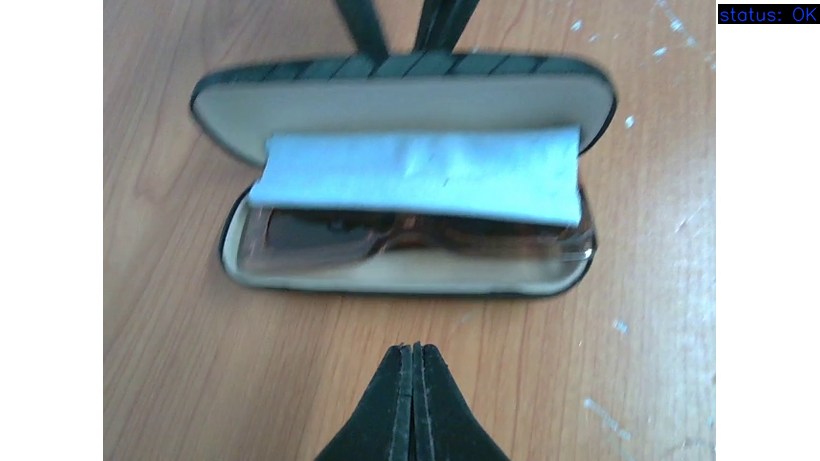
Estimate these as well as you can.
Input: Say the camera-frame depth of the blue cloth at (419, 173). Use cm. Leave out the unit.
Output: 14.9
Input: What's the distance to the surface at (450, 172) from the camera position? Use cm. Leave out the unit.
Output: 14.8
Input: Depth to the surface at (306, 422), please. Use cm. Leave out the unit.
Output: 16.2
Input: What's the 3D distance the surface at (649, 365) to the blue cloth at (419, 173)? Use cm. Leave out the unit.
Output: 12.4
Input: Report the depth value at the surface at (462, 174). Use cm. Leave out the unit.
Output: 14.7
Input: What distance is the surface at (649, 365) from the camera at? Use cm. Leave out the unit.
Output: 15.4
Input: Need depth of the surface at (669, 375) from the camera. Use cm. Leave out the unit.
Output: 15.2
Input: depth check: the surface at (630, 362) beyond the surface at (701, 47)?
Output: no
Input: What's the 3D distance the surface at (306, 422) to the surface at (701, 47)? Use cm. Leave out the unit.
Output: 27.4
